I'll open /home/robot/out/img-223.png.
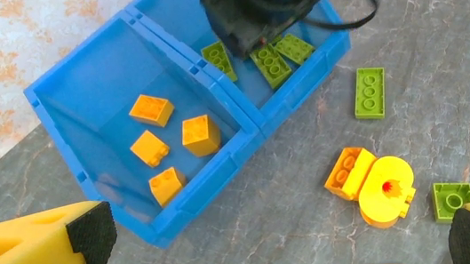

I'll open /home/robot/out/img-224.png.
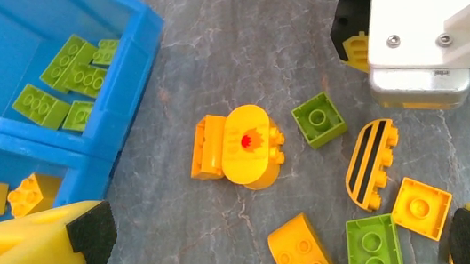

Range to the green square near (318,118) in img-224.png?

27.9 cm

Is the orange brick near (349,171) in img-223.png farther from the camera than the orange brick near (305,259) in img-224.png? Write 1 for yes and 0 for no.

1

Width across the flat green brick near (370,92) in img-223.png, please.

3.2 cm

